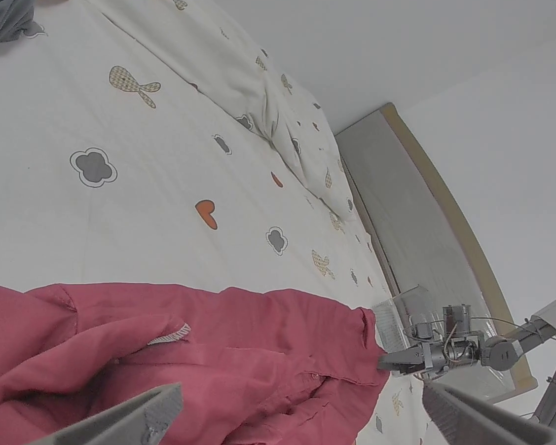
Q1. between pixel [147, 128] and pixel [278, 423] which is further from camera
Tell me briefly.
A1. The more distant is pixel [147, 128].

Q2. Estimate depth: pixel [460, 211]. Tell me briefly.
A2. I'd estimate 97.2 centimeters.

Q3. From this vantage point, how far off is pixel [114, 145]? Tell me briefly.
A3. That's 25.0 centimeters.

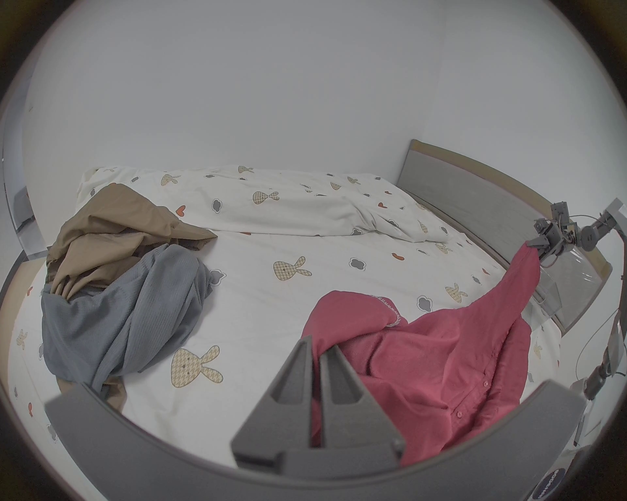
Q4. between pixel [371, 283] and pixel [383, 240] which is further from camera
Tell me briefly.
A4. The more distant is pixel [383, 240].

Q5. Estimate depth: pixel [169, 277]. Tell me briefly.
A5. I'd estimate 19.2 centimeters.

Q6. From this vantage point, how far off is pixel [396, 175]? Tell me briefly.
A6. That's 119.9 centimeters.

